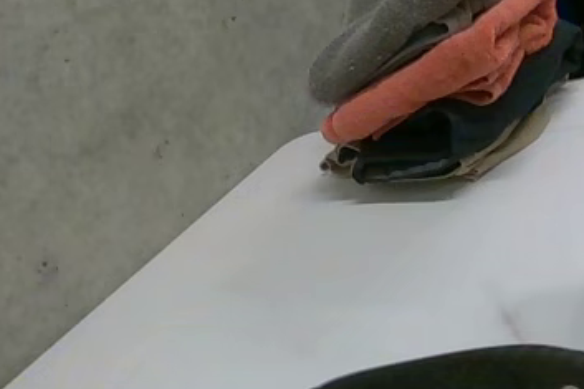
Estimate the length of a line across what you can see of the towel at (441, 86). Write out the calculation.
Actual size ~ 22.5 cm
Edge pixels: (363, 138), (555, 11)
Size in the image = sqrt((555 - 363)**2 + (138 - 11)**2) = 230 px
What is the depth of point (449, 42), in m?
0.561
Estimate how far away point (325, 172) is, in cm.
82.1
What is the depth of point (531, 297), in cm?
43.9
